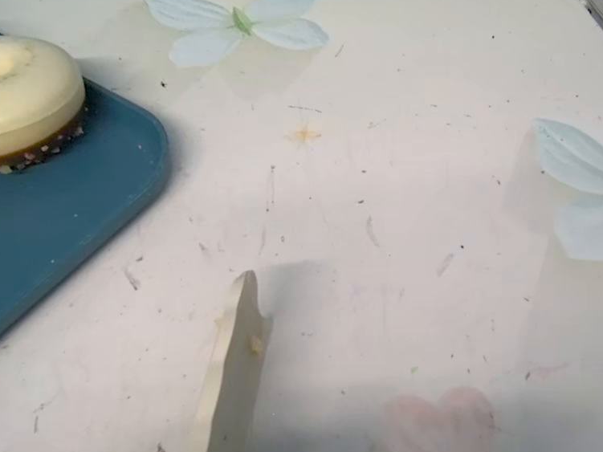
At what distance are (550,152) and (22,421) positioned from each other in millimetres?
236

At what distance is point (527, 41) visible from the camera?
306 mm

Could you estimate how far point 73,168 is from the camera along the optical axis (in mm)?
251

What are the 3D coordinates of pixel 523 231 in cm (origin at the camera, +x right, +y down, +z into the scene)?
(9.4, 0.3, 21.8)

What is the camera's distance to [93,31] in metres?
0.334

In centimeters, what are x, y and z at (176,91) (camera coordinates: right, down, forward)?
(-6.2, -6.3, 29.1)

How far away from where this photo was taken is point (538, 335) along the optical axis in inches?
7.39

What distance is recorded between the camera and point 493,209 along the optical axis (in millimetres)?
226

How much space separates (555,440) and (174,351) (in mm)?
131

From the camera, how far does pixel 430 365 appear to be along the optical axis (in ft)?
0.604

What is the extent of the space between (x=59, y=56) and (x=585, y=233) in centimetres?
23.9

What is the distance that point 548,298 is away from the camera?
19.7 cm

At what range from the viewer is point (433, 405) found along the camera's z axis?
175mm

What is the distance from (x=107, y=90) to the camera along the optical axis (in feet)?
0.881

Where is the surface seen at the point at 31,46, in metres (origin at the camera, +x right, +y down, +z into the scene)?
(-0.116, -0.073, 0.256)

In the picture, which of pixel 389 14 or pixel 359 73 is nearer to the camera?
pixel 359 73

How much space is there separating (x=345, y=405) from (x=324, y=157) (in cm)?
11.4

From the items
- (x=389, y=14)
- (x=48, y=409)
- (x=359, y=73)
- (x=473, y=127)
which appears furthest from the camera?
(x=389, y=14)

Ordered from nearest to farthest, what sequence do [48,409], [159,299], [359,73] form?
[48,409], [159,299], [359,73]

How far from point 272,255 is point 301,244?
12 millimetres

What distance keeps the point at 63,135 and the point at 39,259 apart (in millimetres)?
57

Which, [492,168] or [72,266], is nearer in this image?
[72,266]
